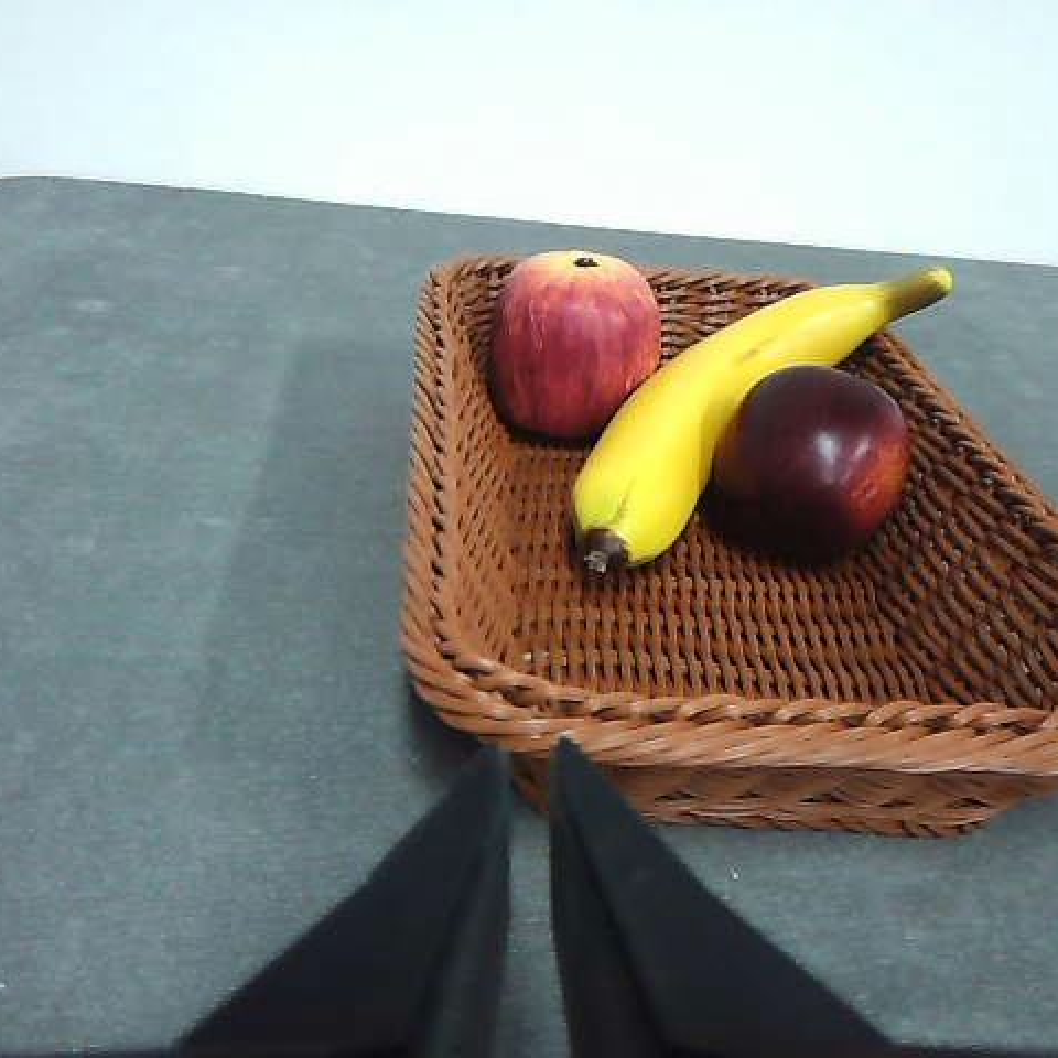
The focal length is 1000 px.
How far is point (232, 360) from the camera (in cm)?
47.2
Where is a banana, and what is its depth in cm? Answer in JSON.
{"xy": [638, 486], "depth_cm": 32.5}
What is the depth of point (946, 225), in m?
0.75
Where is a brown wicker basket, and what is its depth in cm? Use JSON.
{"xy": [937, 677], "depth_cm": 30.9}
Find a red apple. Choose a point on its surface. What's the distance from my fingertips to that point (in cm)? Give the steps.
Where the fingertips would meet: pixel (537, 769), depth ≈ 12.3 cm
Red apple: pixel (574, 347), depth ≈ 38.1 cm
Forward = object depth - fingertip depth = 38.1 - 12.3 = 25.8 cm
Right of the fingertips ≈ 1.6 cm
Down from the fingertips ≈ -9.9 cm
Distance = √(forward² + right² + down²) = √(25.8² + 1.6² + (-9.9)²) = 27.7 cm
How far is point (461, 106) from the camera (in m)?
0.68
